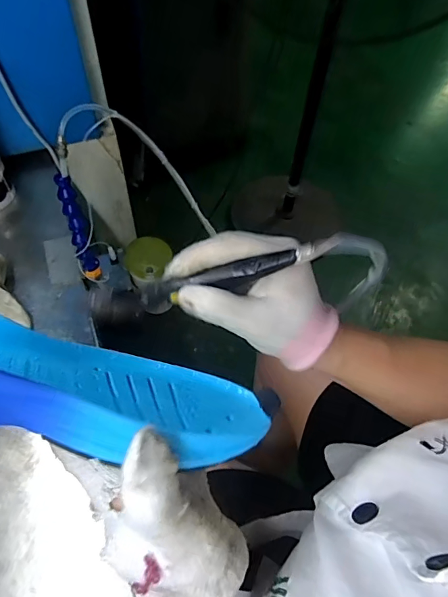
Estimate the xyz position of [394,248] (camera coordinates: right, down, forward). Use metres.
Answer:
(0.648, -0.186, 1.659)

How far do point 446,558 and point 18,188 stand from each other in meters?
0.801

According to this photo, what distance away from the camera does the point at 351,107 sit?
2.011 metres

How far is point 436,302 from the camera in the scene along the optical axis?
5.099 ft

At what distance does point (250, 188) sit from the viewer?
5.401 ft

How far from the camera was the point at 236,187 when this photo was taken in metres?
1.629

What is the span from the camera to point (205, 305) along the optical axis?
271 millimetres

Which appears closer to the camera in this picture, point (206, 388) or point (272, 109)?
point (206, 388)

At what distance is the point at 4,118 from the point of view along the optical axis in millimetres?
684

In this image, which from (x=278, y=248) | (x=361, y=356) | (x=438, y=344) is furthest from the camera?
(x=438, y=344)

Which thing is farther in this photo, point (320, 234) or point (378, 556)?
point (320, 234)

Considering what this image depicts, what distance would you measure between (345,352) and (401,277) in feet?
4.681

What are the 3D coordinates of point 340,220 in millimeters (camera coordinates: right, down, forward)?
(447, -294, 1689)

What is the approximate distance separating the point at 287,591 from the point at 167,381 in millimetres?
149

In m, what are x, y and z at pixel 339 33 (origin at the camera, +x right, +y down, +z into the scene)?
(0.264, -0.600, 1.028)

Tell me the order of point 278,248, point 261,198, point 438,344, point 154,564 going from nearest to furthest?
1. point 154,564
2. point 278,248
3. point 438,344
4. point 261,198

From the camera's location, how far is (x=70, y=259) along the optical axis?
0.653 meters

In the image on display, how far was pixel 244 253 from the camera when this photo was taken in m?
0.269

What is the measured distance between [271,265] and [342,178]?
161.5cm

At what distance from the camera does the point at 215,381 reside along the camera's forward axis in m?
0.299

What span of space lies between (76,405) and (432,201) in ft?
6.021

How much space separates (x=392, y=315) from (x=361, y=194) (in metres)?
0.569

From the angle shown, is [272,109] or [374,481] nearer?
[374,481]
